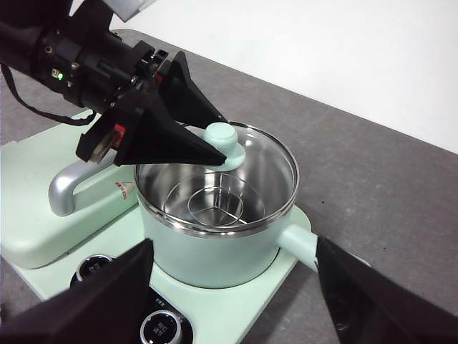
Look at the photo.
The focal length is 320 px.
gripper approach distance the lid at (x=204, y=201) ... 0.220 metres
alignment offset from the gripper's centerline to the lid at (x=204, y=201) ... left: 0.034 metres, then down: 0.090 metres
